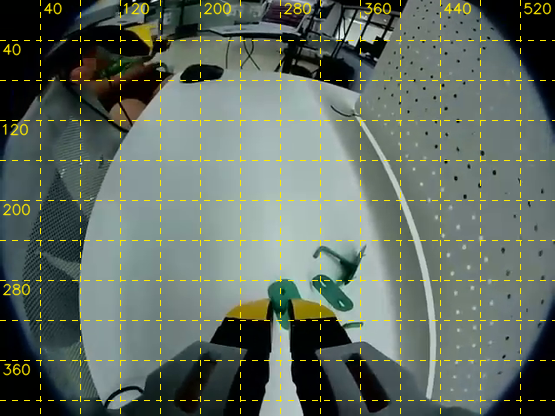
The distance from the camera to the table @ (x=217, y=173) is 191 millimetres.
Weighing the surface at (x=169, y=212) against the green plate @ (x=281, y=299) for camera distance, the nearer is the green plate @ (x=281, y=299).
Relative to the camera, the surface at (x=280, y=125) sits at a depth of 256 millimetres.
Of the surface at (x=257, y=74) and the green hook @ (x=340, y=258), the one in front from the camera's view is the green hook @ (x=340, y=258).
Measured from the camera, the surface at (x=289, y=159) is 223 millimetres away.
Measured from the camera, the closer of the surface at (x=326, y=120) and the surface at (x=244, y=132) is the surface at (x=244, y=132).
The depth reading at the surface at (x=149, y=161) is 179 millimetres.
